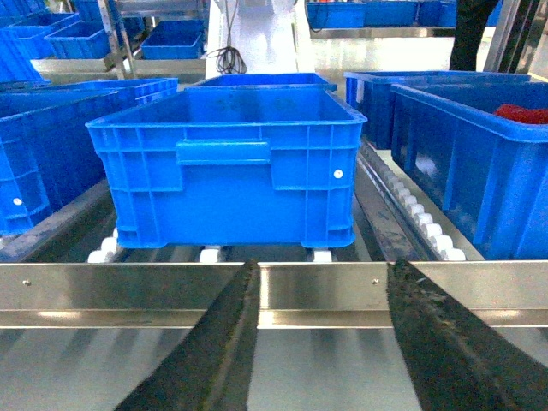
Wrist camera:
How far forward, along the gripper's axis, is the container seen at column 478, row 162 from the tips of the jaws? Round it.
=> The container seen at column 478, row 162 is 33 cm ahead.
For the crate seen at column 227, row 166, what's the left/right correction for the gripper? Round it.
=> 7 cm to the left or so.
What is the remaining forward travel for the fingers to reach the crate seen at column 227, row 166? Round it.
=> Around 28 cm to go.
Tell me which way, left or right, the TCP should go for the container seen at column 478, row 162.
=> That's right.
